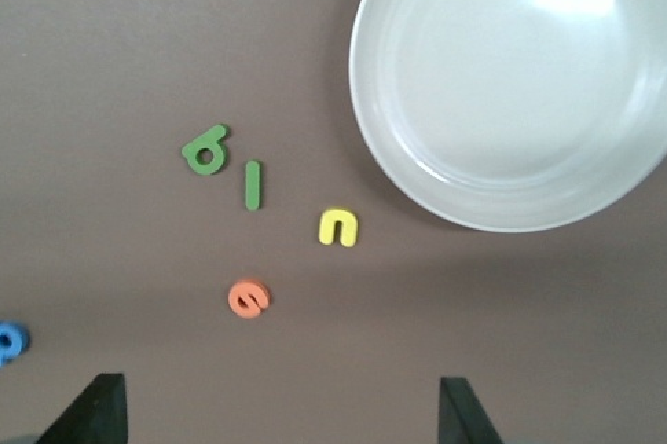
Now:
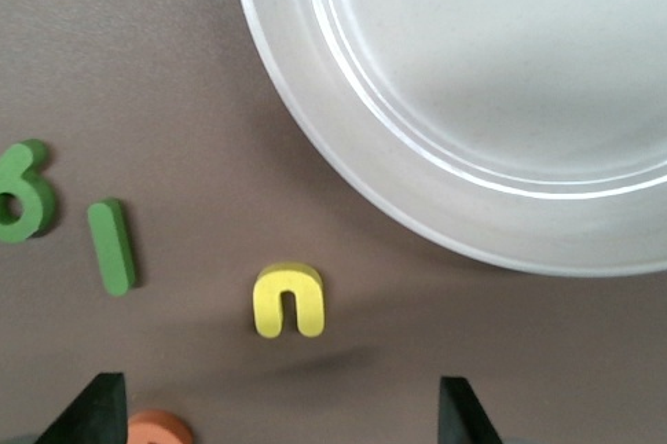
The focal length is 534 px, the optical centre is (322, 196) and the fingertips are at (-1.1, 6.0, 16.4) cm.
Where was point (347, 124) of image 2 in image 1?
[385, 142]
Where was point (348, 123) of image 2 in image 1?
[386, 142]
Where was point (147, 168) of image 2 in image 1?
[278, 147]
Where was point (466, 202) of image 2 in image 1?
[437, 190]
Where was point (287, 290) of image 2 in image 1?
[339, 220]
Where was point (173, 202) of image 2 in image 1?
[288, 166]
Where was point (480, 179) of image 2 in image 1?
[445, 179]
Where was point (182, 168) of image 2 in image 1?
[296, 149]
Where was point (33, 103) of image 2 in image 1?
[227, 105]
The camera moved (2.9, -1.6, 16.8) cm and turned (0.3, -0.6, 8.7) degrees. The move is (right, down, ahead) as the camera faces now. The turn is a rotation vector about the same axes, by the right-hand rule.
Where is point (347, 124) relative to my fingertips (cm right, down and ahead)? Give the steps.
Match in image 1: (385, 142)
Lens distortion: small
With the camera's turn undone = (385, 142) rotated by (-0.3, 0.6, -8.7) degrees = (382, 135)
Shift in x = 382 − 347 = 35 px
Pixels from centre = 382 − 322 = 60 px
Depth = (focal length × move right − pixels from centre × move ahead) ÷ shift = (534 × 2.9 − 60 × 16.8) ÷ 35 = (1548.6 − 1008) ÷ 35 = 540.6 ÷ 35 = 15.4 cm
Right of the camera = (x − centre x) × depth ÷ focal length = (347 − 322) × 15.4 ÷ 534 = 0.7 cm
Down from the camera = (y − centre y) × depth ÷ focal length = (124 − 196) × 15.4 ÷ 534 = -2.1 cm
From the fingertips = (right, down, depth) − fingertips = (0.7, -2.1, 15.4) − (-1.1, 6.0, 16.4) = (1.8, -8.1, -1.0) cm
Is that point where the fingertips would close? no
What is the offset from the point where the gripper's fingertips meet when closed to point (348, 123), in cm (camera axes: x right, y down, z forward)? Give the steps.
Match in image 1: (386, 142)
Lens distortion: small
With the camera's turn undone = (386, 142) rotated by (-0.3, 0.6, -8.7) degrees = (383, 135)
Shift in x = 383 − 348 = 35 px
Pixels from centre = 383 − 322 = 61 px
Depth = (focal length × move right − pixels from centre × move ahead) ÷ shift = (534 × 2.9 − 61 × 16.8) ÷ 35 = (1548.6 − 1024.8) ÷ 35 = 523.8 ÷ 35 = 15.0 cm
Right of the camera = (x − centre x) × depth ÷ focal length = (348 − 322) × 15.0 ÷ 534 = 0.7 cm
Down from the camera = (y − centre y) × depth ÷ focal length = (123 − 196) × 15.0 ÷ 534 = -2.1 cm
From the fingertips = (right, down, depth) − fingertips = (0.7, -2.1, 15.0) − (-1.1, 6.0, 16.4) = (1.8, -8.1, -1.4) cm
Is that point where the fingertips would close? no
